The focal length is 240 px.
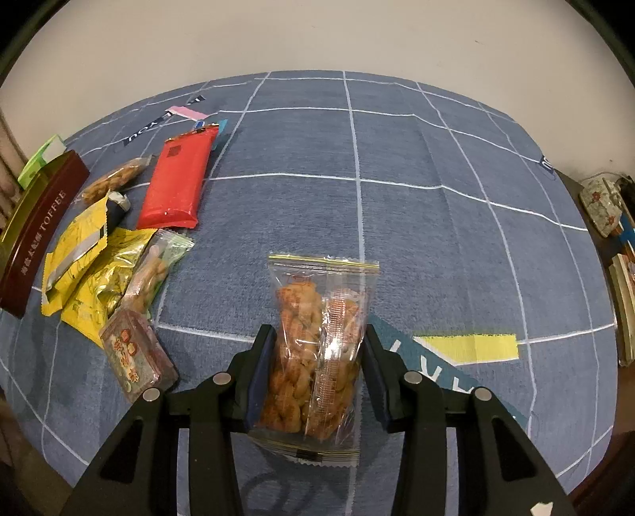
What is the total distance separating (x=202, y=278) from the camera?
14.1 cm

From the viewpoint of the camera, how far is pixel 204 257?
14.8 centimetres

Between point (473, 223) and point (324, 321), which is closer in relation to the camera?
point (324, 321)

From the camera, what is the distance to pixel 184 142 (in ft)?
0.581

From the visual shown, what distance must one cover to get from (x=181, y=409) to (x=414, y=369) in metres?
0.111

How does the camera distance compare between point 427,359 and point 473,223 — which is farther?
point 473,223

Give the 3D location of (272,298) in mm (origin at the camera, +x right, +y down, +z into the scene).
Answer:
(-25, 16, 135)

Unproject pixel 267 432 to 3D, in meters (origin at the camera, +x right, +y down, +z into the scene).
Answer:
(-0.022, 0.074, 0.092)

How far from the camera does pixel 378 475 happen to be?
89 mm

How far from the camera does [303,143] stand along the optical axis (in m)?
0.202

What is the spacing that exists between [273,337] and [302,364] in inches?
0.68

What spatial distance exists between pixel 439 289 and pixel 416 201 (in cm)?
7.2

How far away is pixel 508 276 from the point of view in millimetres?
141

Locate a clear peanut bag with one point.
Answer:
(115,179)

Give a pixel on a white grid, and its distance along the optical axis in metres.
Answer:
(437, 238), 0.154 metres

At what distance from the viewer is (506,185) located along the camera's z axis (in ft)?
0.617

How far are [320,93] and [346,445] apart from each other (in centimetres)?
35.5

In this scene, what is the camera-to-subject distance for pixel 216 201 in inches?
6.70

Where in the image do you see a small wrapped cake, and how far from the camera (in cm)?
(135,357), 9.4 cm

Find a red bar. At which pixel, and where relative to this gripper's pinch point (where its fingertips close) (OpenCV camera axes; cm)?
(178,182), offset (-10.8, -10.5, 3.1)

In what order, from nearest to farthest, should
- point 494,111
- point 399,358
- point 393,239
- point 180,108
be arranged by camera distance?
1. point 399,358
2. point 393,239
3. point 180,108
4. point 494,111
